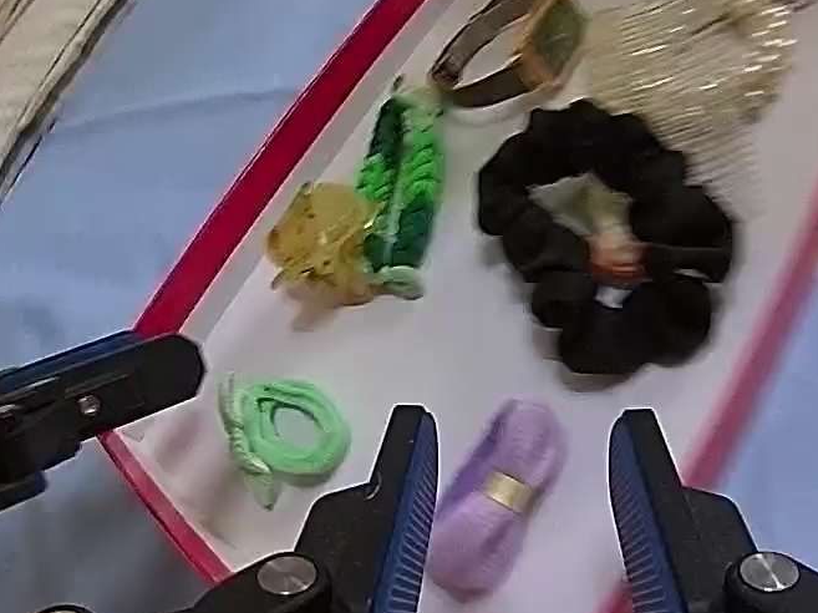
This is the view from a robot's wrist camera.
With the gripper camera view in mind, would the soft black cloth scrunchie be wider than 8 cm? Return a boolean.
False
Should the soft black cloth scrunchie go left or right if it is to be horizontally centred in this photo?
left
